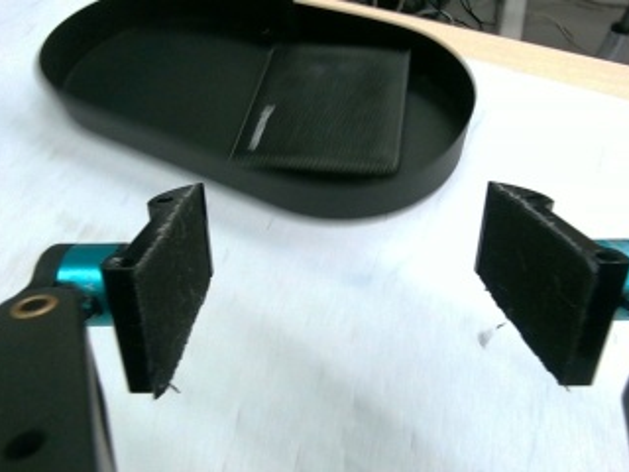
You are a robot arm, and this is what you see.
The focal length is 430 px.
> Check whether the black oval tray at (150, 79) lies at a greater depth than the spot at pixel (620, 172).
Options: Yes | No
Yes
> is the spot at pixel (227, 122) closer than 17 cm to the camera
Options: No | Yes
No
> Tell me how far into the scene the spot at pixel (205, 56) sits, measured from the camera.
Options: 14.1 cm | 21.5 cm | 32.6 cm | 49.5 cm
32.6 cm
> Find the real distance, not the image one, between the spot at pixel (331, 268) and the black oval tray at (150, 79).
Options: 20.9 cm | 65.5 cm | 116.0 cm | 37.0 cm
20.9 cm
